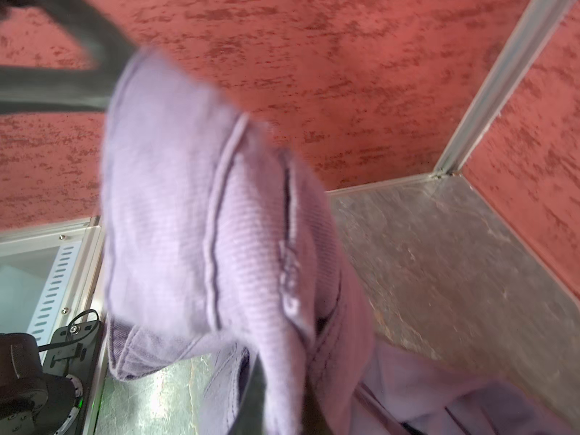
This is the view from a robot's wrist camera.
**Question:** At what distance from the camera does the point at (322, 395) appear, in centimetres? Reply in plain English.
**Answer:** The point at (322, 395) sits about 8.0 cm away.

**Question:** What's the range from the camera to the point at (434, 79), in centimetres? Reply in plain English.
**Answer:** Somewhere near 45.3 cm.

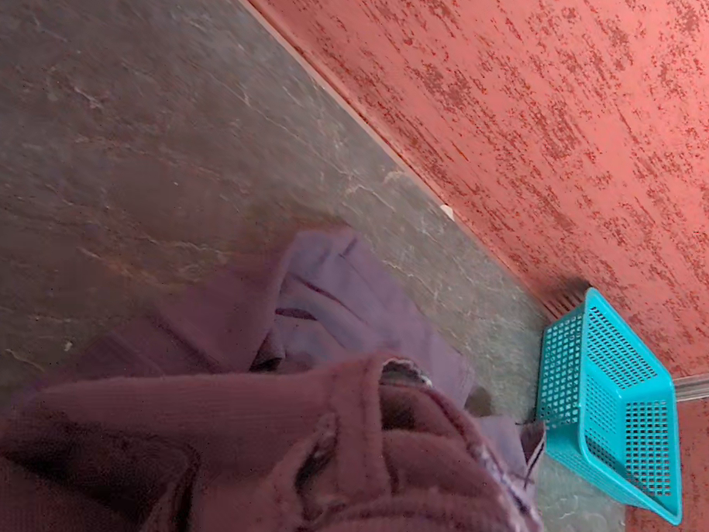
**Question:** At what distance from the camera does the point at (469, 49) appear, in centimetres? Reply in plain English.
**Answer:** The point at (469, 49) sits about 57.6 cm away.

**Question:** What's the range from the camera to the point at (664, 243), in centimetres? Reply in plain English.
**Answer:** Somewhere near 67.7 cm.

